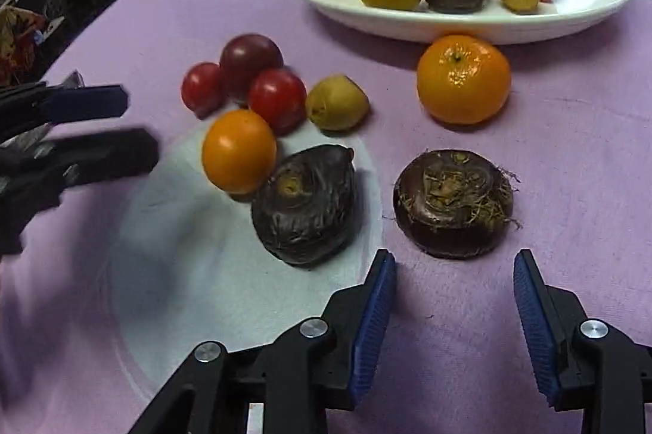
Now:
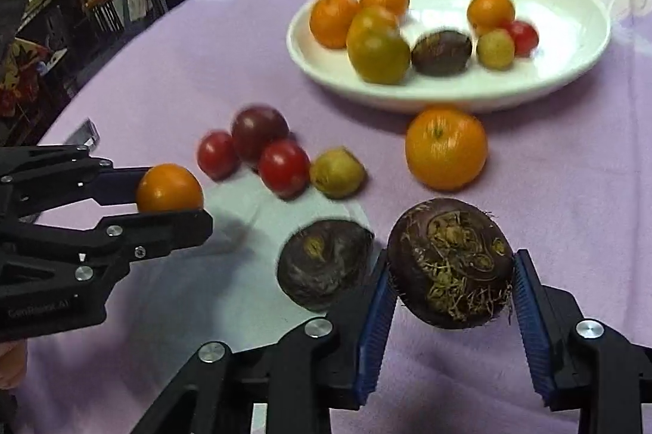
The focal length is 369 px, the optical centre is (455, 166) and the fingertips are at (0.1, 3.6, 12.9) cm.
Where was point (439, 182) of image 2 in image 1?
[455, 116]
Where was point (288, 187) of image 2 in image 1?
[279, 119]
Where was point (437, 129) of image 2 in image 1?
[456, 54]
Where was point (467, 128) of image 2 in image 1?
[489, 55]
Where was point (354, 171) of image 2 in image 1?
[357, 99]
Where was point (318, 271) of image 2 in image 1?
[302, 210]
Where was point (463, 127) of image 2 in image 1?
[485, 53]
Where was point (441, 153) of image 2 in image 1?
[460, 81]
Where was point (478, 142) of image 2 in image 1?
[501, 72]
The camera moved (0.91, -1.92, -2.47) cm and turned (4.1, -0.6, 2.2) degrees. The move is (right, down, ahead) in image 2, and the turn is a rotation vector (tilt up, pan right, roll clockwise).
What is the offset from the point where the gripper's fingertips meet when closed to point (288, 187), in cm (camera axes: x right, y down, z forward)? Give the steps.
Match in image 1: (279, 119)
Lens distortion: too large to triangulate
Depth ≈ 18.6 cm
Right of the camera ≈ -9.1 cm
Down from the camera ≈ 1.1 cm
Offset = (right, down, depth) - fingertips = (-9.1, 1.1, 18.6) - (0.1, 3.6, 12.9) = (-9.2, -2.5, 5.7) cm
Would closing now pinch that exact spot? no
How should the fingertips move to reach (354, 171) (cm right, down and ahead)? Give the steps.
Match in image 1: (357, 99)
Lens distortion: small
Corrected for the turn = (357, 99) rotated by (-4.1, 0.6, -2.2) degrees = (360, 130)
Parallax in y = 130 - 171 = -41 px
Pixels from centre = 130 - 166 = -36 px
Depth = (focal length * move down - pixels from centre * move ahead) / parallax = (369 * (-1.92) - (-36) * (-2.47)) / (-41) = (-708.48 - 88.92) / (-41) = -797.4 / (-41) = 19.4 cm
Right of the camera = (x - centre x) * depth / focal length = (354 - 455) * 19.4 / 369 = -5.3 cm
Down from the camera = (y - centre y) * depth / focal length = (171 - 166) * 19.4 / 369 = 0.3 cm
Offset = (right, down, depth) - fingertips = (-5.3, 0.3, 19.4) - (0.1, 3.6, 12.9) = (-5.4, -3.3, 6.5) cm
Would closing now pinch that exact spot? no
